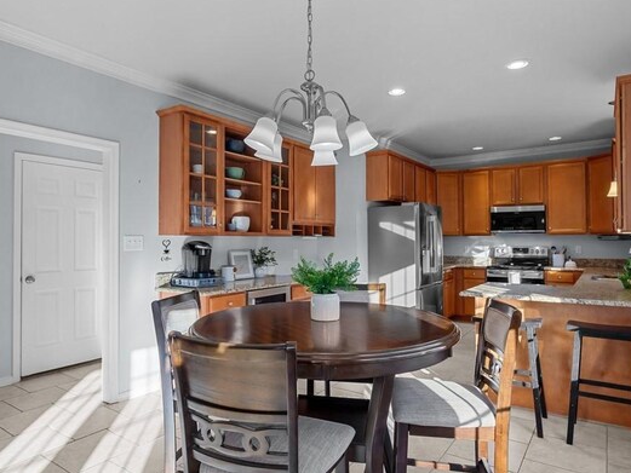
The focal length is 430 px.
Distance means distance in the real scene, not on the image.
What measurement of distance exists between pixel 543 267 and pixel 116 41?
5593 millimetres

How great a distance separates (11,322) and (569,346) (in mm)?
4500

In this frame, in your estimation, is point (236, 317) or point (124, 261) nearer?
point (236, 317)

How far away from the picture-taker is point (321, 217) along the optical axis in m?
5.15

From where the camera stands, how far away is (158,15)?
2.55m

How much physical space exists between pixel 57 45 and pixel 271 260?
107 inches

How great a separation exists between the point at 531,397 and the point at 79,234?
13.9ft

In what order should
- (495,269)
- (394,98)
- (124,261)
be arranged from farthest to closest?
(495,269) > (394,98) > (124,261)

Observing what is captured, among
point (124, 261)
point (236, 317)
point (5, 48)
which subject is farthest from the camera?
point (124, 261)

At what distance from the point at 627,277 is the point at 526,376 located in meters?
1.15

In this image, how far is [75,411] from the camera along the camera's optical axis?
3076mm

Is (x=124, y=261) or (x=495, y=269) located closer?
(x=124, y=261)

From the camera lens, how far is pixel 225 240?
4.22 m

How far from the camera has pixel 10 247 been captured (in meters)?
3.73

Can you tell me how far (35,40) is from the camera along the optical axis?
9.16 ft

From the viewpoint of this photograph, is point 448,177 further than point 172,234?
Yes

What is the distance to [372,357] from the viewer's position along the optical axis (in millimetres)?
1450

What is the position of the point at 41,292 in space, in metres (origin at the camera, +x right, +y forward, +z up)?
(-2.55, 3.96, -0.52)

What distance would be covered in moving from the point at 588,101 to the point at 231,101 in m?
3.41

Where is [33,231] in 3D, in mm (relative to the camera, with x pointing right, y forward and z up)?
(-2588, 3895, 43)

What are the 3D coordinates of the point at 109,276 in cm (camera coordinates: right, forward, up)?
(-158, 327, -31)

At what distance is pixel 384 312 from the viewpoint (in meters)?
2.23

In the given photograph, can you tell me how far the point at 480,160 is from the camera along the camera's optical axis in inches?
267
